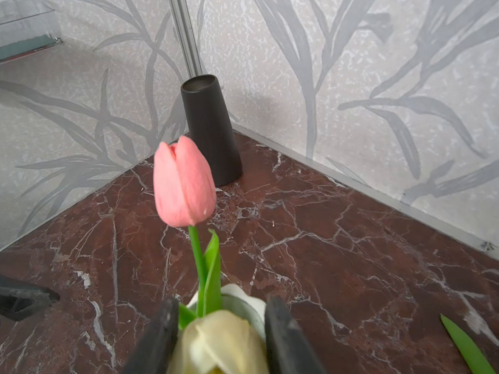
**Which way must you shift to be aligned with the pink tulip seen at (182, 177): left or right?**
Left

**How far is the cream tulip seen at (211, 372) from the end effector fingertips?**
2.6cm

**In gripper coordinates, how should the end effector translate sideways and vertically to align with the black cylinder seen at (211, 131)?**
Left by 0.9cm / down by 10.4cm

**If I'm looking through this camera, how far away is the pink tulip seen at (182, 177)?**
13.8cm

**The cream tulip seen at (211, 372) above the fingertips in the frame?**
No

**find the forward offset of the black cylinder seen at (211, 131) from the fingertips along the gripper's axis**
42.2cm

